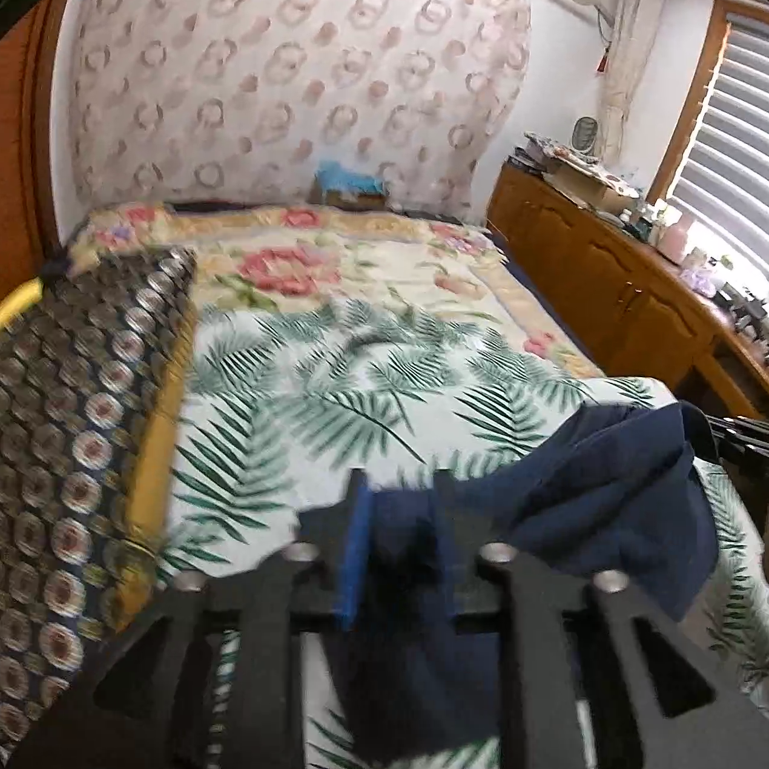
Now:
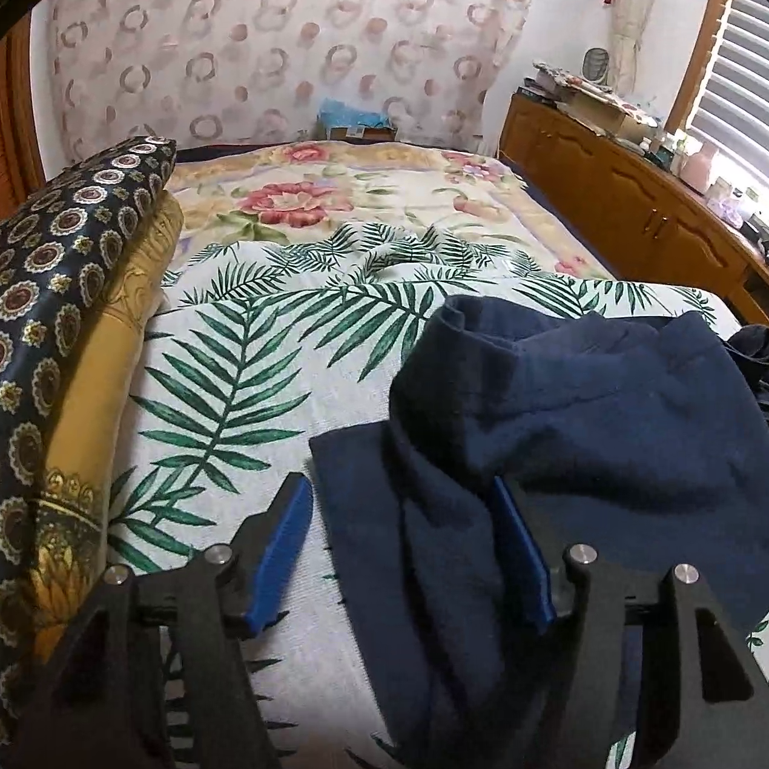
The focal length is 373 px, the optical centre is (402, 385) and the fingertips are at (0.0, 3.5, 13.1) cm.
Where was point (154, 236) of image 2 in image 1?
[180, 343]
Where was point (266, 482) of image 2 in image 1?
[265, 538]
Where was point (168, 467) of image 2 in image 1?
[195, 521]
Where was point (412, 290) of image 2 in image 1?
[375, 401]
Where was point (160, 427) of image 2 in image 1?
[189, 493]
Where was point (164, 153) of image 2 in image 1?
[189, 272]
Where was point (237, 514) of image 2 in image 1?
[245, 558]
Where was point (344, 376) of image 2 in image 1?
[322, 468]
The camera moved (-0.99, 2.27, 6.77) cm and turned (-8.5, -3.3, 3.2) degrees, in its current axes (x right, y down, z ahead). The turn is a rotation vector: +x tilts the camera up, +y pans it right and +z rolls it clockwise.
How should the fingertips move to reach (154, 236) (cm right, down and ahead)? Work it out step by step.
Same point in image 1: (180, 343)
Lens distortion: too large to triangulate
Depth ≈ 14.2 cm
Right of the camera ≈ -12.2 cm
Down from the camera ≈ -7.3 cm
Offset = (right, down, depth) - fingertips = (-12.2, -7.3, 14.2) - (0.0, 3.5, 13.1) = (-12.2, -10.8, 1.1) cm
Between the fingers? no
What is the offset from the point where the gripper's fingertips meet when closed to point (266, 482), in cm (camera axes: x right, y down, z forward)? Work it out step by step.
Same point in image 1: (265, 538)
Lens distortion: too large to triangulate
Depth ≈ 12.3 cm
Right of the camera ≈ -4.9 cm
Down from the camera ≈ 3.4 cm
Offset = (right, down, depth) - fingertips = (-4.9, 3.4, 12.3) - (0.0, 3.5, 13.1) = (-4.9, -0.1, -0.8) cm
Between the fingers? maybe
